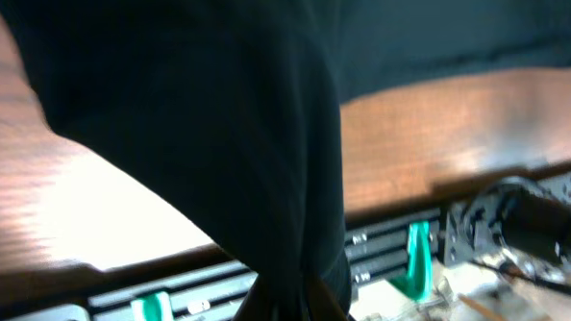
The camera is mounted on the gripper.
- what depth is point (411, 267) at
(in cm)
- 28.7 cm
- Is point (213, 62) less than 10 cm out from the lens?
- nope
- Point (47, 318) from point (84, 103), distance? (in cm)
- 12.7 cm
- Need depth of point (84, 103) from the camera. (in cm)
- 18.9 cm
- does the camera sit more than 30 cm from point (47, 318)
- nope
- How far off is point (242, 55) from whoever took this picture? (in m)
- 0.207 m
